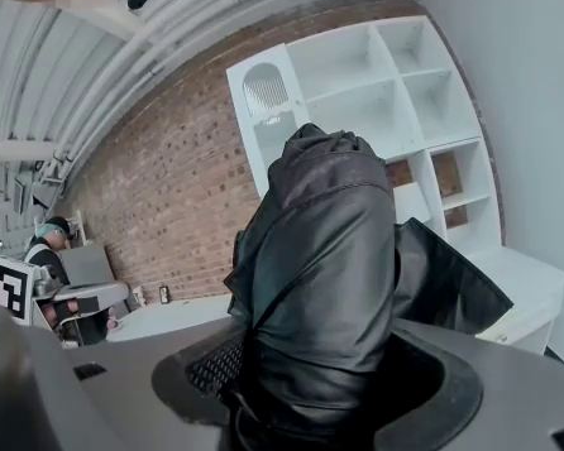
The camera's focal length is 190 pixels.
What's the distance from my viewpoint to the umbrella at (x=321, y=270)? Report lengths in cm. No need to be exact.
approximately 8 centimetres
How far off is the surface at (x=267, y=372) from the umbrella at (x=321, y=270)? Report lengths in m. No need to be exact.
approximately 0.06 metres
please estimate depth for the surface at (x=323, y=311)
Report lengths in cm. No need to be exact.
approximately 8 centimetres
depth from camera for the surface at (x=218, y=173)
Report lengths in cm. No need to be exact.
approximately 123 centimetres
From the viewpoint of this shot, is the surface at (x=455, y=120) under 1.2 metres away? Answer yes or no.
yes
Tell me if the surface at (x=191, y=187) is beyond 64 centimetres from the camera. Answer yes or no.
yes
